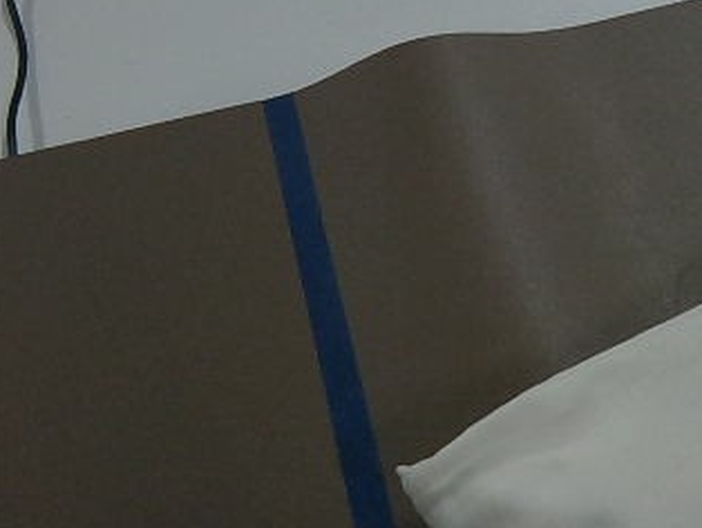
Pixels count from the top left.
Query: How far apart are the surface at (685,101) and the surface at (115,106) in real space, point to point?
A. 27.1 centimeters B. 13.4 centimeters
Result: A
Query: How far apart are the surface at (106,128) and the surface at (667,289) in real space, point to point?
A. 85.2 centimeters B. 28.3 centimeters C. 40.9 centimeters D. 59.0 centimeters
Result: B
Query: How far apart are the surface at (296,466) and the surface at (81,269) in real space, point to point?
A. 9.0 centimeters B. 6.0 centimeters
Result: A
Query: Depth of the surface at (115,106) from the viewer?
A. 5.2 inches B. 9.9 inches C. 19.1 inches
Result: C
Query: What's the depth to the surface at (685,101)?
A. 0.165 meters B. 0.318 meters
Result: B
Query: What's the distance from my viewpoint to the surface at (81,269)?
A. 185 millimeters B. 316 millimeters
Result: B
